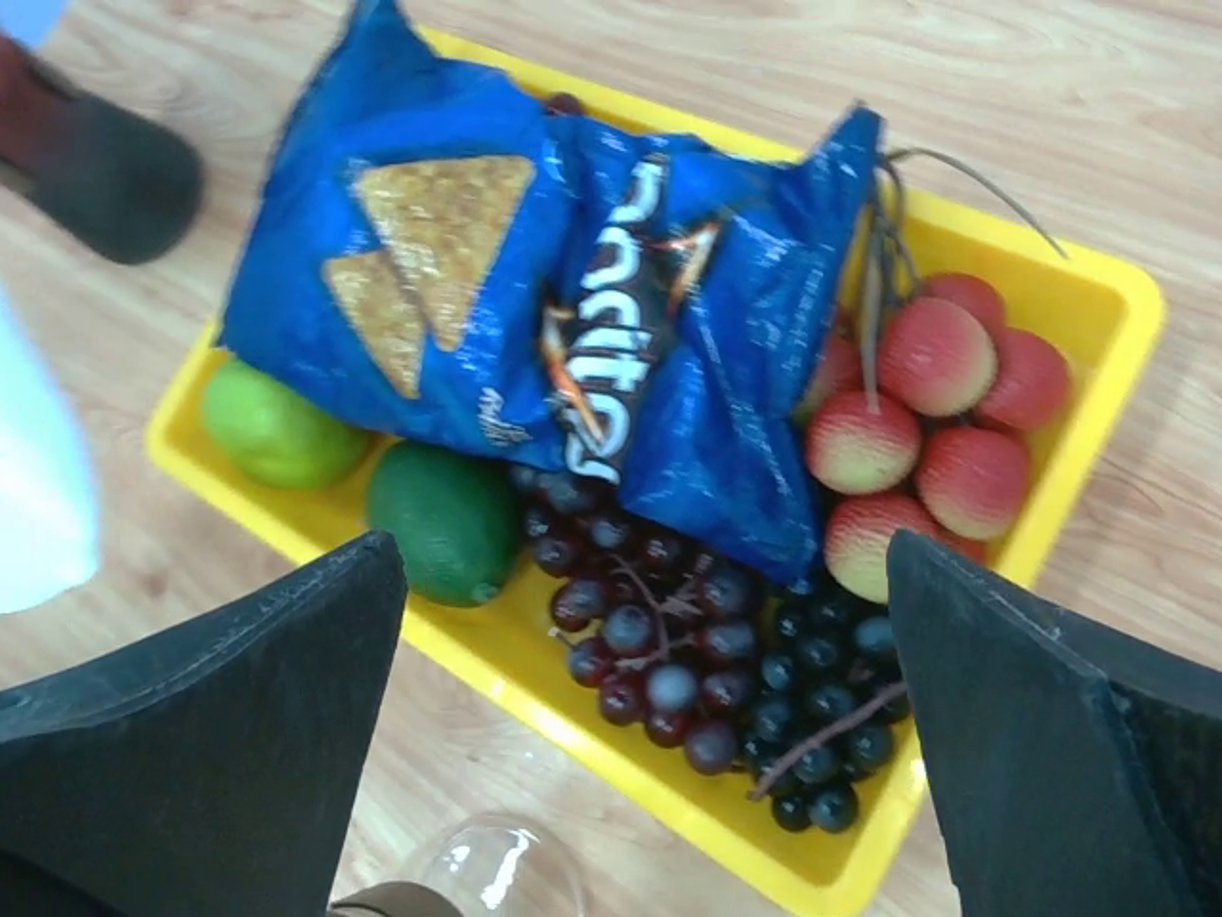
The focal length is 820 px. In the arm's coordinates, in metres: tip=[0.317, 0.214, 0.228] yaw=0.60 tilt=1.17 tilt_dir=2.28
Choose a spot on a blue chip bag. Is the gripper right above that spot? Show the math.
Blue chip bag: at (533, 291)
Spot straight below the gripper: (760, 625)
Error right in the image ≈ -0.065 m
Error up in the image ≈ 0.114 m
Image right, in the arm's axes = (cos(yaw), sin(yaw)) = (cos(0.60), sin(0.60)) = (0.825, 0.565)
Image up, in the arm's axes = (-sin(yaw), cos(yaw)) = (-0.565, 0.825)
Move = error right × image right + error up × image up = -0.065 × (0.825, 0.565) + 0.114 × (-0.565, 0.825) = (-0.118, 0.057) m
Goal = tip + move = (0.317, 0.214) + (-0.118, 0.057) = (0.199, 0.271) m
Distance to move = √((-0.118)² + 0.057²) = 0.131 m
Lined up (within 0.02 m)? 0.131 ≥ 0.02, so no
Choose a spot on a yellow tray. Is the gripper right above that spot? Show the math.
Yellow tray: at (1085, 300)
Spot straight below the gripper: (760, 625)
Error right in the image ≈ 0.124 m
Error up in the image ≈ 0.108 m
Image right, in the arm's axes = (cos(yaw), sin(yaw)) = (cos(0.60), sin(0.60)) = (0.825, 0.565)
Image up, in the arm's axes = (-sin(yaw), cos(yaw)) = (-0.565, 0.825)
Move = error right × image right + error up × image up = 0.124 × (0.825, 0.565) + 0.108 × (-0.565, 0.825) = (0.041, 0.159) m
Goal = tip + move = (0.317, 0.214) + (0.041, 0.159) = (0.358, 0.373) m
Distance to move = √(0.041² + 0.159²) = 0.164 m
Lined up (within 0.02 m)? 0.164 ≥ 0.02, so no
